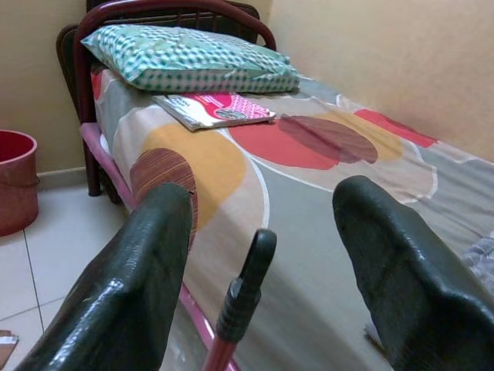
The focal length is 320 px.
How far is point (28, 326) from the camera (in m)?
0.825
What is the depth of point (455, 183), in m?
0.754
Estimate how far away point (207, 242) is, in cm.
55.6
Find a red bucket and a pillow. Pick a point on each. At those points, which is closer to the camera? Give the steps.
Red bucket: at (26, 206), depth ≈ 106.8 cm
Pillow: at (167, 59), depth ≈ 80.7 cm
Comparison: 80.7 < 106.8
Closer: pillow
